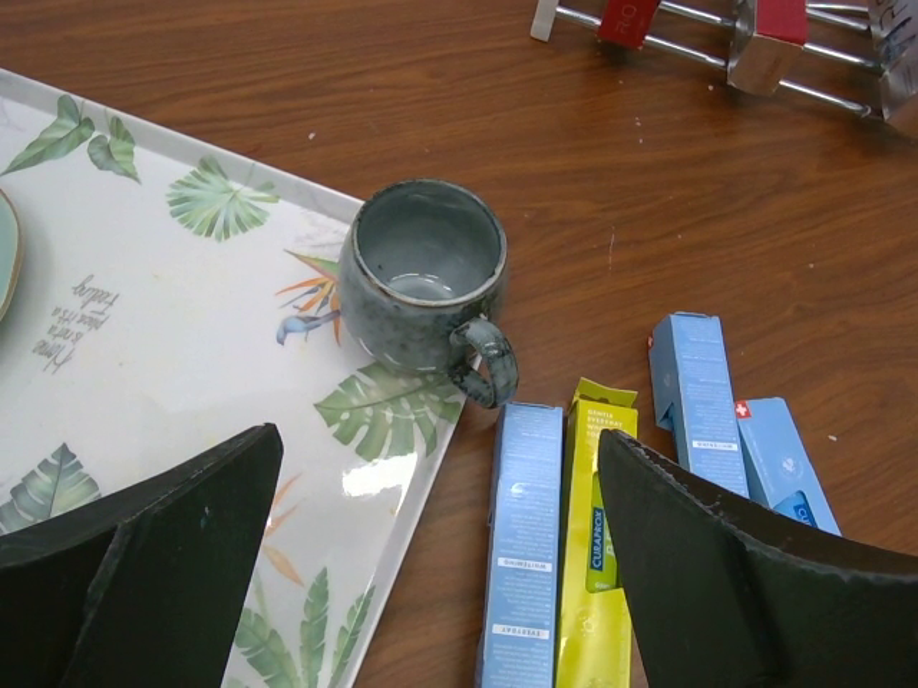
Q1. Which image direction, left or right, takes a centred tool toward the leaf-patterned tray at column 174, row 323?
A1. Left.

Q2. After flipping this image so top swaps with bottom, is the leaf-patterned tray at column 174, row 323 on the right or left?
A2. Left.

